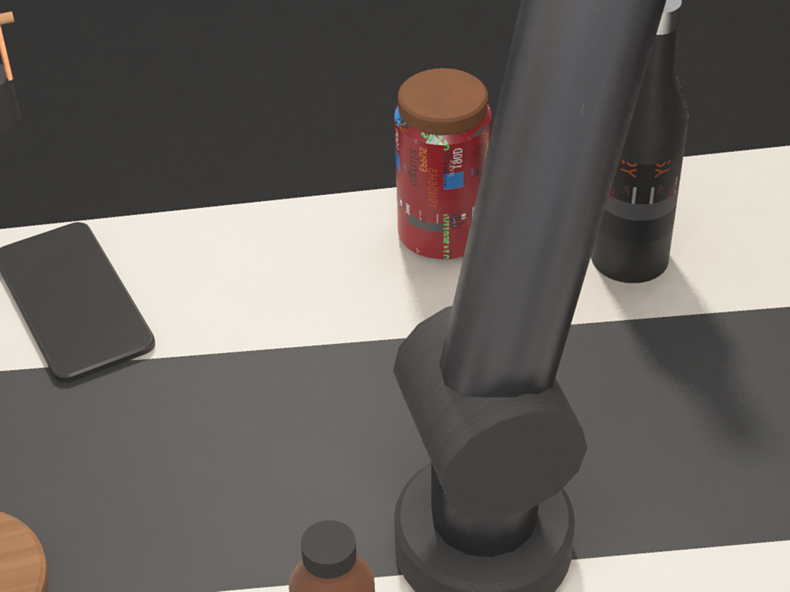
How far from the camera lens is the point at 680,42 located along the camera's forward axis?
9.380 feet

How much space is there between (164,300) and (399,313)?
178mm

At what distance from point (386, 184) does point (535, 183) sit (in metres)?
1.830

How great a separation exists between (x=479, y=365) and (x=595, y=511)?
218 millimetres

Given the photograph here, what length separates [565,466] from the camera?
87.7 cm

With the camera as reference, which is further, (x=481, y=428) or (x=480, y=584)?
(x=480, y=584)

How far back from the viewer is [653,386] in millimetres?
1088

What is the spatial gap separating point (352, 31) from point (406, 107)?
1.842 m

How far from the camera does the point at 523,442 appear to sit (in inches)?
33.49

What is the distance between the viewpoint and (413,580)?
0.954 m

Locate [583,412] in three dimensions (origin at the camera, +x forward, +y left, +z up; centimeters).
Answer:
(107.1, -13.1, -8.1)

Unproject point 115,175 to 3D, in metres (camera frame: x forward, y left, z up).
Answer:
(2.609, 0.475, 0.205)

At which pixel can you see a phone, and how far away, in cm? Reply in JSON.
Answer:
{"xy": [74, 302], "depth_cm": 115.1}

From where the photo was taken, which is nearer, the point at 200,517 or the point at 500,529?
the point at 500,529

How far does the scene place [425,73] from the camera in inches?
44.66

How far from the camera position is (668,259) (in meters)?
1.174

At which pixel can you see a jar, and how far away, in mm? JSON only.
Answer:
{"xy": [440, 159], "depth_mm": 1114}

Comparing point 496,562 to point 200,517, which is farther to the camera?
point 200,517

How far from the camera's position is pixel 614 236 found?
1140mm
